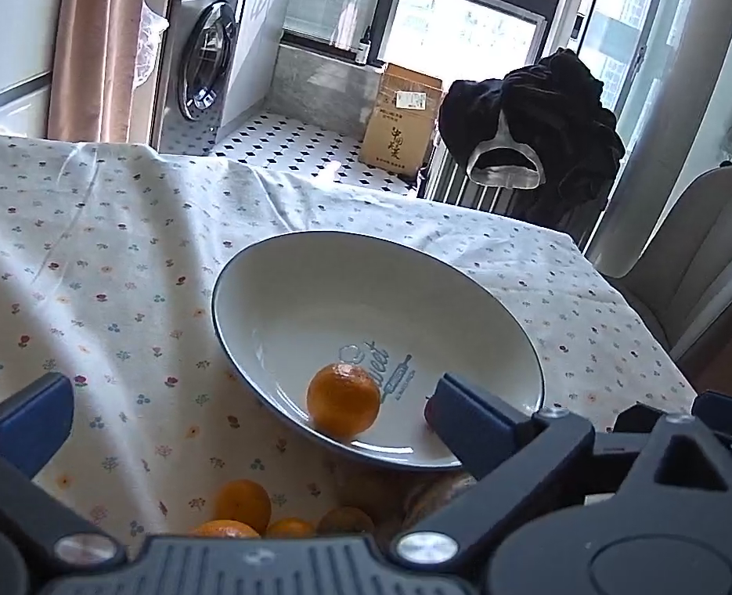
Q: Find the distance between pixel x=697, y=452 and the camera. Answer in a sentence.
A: The z-distance from the camera to pixel x=697, y=452 is 84 millimetres.
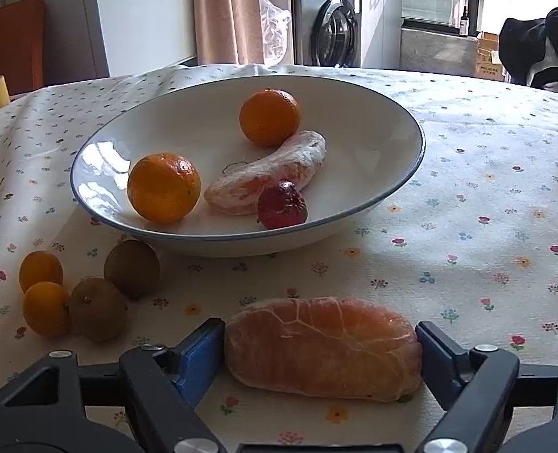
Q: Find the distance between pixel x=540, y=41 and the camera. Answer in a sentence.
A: The z-distance from the camera to pixel x=540, y=41 is 894 millimetres.
